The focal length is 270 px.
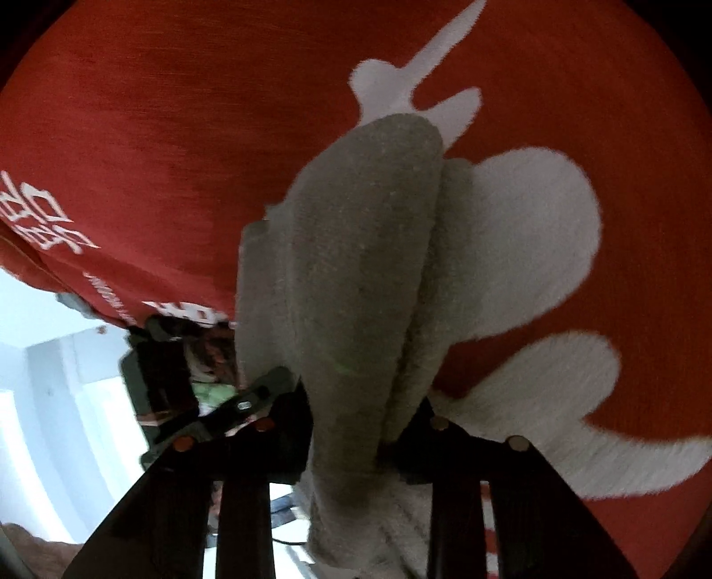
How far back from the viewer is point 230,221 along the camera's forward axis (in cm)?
27.5

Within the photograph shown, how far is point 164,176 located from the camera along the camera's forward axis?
0.566 ft

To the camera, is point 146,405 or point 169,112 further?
point 146,405

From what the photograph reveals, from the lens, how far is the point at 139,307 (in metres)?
0.620

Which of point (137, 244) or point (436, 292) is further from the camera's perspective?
point (137, 244)

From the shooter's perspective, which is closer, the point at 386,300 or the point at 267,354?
the point at 386,300

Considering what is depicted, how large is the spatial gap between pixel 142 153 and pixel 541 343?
10.57 inches

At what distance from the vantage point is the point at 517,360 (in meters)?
0.088

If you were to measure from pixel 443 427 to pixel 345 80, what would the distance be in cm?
19.3

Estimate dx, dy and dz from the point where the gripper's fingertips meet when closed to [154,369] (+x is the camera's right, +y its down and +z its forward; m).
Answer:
(-0.165, 0.020, 0.051)

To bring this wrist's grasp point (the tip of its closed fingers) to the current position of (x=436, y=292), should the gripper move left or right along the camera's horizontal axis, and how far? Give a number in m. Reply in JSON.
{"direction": "right", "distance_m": 0.032}

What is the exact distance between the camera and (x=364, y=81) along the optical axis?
13.1 cm

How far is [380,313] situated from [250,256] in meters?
0.134

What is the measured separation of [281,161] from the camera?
204 mm

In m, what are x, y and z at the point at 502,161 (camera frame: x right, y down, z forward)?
(0.058, -0.054, 0.083)

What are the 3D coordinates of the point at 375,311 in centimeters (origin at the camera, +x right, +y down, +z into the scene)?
(0.8, 0.3, 9.4)

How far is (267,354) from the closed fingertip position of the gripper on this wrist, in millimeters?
76

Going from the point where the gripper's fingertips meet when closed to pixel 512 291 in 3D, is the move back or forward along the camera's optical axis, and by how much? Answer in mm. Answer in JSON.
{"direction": "back", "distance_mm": 41}

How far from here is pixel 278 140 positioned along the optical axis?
17.9 cm

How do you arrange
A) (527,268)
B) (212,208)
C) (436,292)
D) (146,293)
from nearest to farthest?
(527,268) < (436,292) < (212,208) < (146,293)

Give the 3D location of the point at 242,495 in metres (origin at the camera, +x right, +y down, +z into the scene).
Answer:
(-0.028, 0.050, 0.054)

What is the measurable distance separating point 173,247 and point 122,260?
0.166 m

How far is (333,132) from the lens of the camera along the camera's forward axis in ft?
0.590

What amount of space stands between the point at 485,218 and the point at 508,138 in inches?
1.37

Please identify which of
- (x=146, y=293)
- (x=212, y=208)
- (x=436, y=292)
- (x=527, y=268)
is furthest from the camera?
(x=146, y=293)

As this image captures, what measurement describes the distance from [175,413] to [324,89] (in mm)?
268

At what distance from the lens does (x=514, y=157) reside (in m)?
0.078
